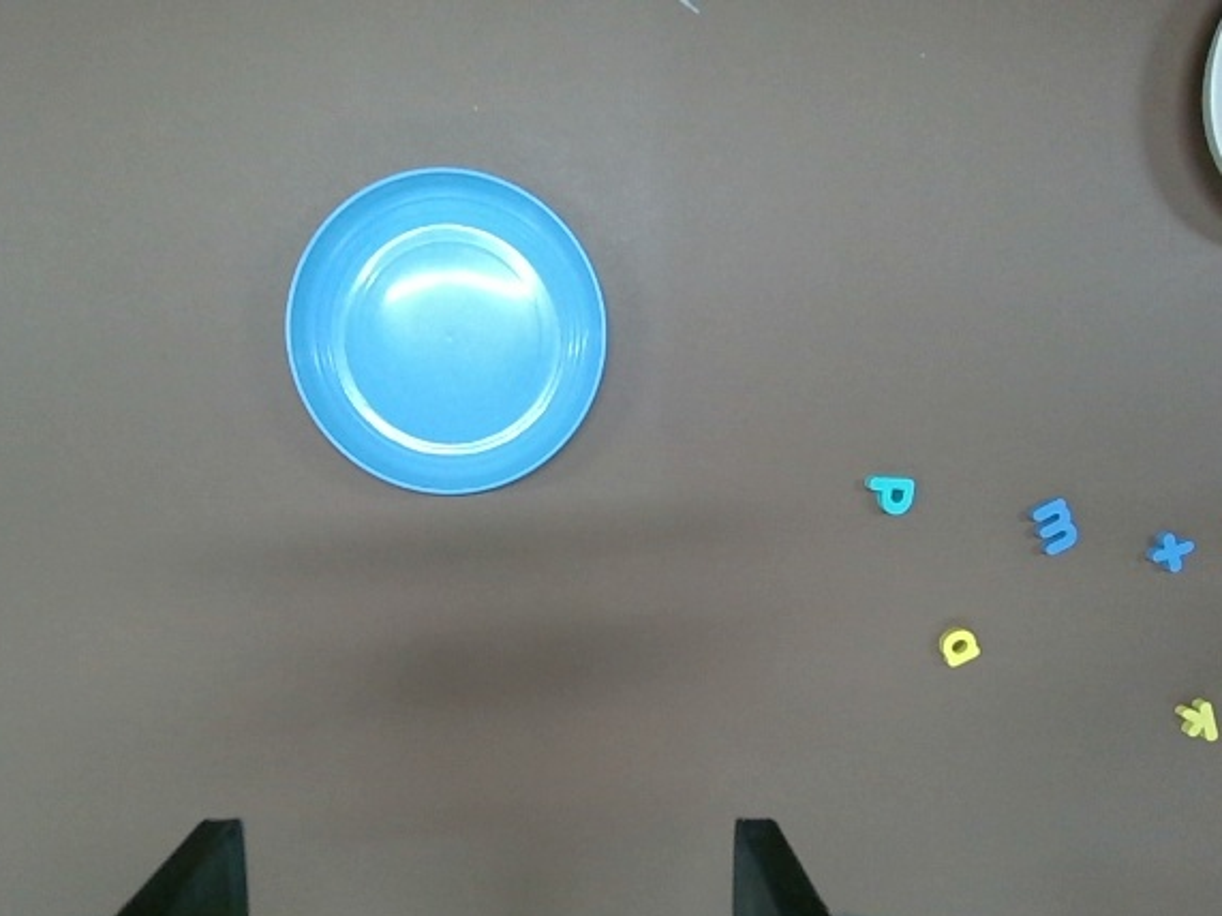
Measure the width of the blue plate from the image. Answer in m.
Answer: 0.197 metres.
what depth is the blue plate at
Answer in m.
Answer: 0.530 metres.
